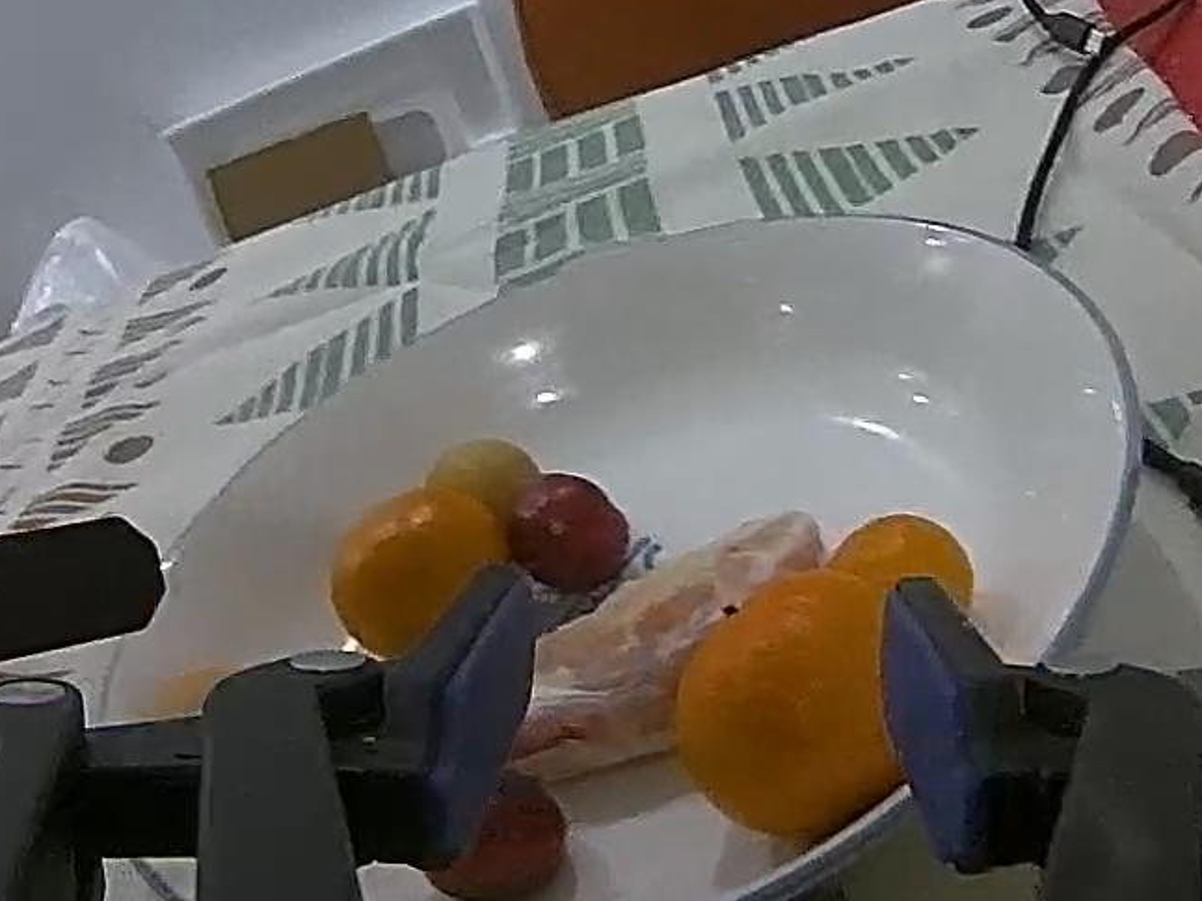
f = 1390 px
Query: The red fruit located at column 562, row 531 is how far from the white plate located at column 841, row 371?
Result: 6.9 cm
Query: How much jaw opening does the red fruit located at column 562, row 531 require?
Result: 2.5 cm
